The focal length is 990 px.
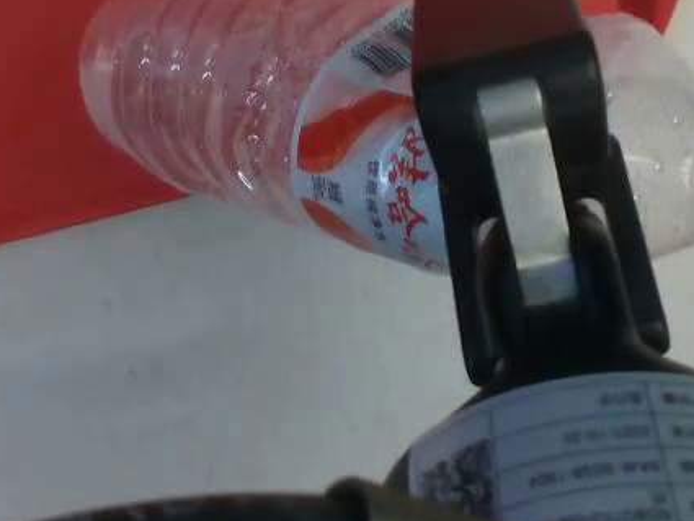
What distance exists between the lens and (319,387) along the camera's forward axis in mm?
540

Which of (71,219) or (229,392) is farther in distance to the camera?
(229,392)

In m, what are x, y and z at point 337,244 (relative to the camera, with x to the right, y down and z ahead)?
(-0.005, -0.008, 0.491)

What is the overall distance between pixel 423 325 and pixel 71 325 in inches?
7.02

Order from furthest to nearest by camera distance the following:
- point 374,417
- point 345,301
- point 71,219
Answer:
point 374,417, point 345,301, point 71,219

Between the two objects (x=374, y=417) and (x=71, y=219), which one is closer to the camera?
(x=71, y=219)

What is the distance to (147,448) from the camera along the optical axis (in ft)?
1.803

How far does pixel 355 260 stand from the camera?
497 millimetres

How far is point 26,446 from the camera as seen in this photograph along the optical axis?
1.770 feet

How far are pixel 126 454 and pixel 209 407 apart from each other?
0.054 metres

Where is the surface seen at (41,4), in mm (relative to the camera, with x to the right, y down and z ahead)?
(-124, -105, 414)

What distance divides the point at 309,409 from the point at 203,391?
0.192ft

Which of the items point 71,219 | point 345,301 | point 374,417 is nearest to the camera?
point 71,219

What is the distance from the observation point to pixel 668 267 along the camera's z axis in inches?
20.48

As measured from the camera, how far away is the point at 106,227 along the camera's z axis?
1.554 ft

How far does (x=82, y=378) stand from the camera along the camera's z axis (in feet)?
1.704

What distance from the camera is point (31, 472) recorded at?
0.550 meters

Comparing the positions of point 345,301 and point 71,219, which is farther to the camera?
point 345,301

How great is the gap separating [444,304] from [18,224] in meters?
0.211

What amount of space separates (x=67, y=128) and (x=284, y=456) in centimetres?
22.5

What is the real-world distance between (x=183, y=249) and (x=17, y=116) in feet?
0.316

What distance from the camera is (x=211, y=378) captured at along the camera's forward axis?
1.735 ft

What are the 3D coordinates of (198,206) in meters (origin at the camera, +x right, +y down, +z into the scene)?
(-0.070, -0.025, 0.472)
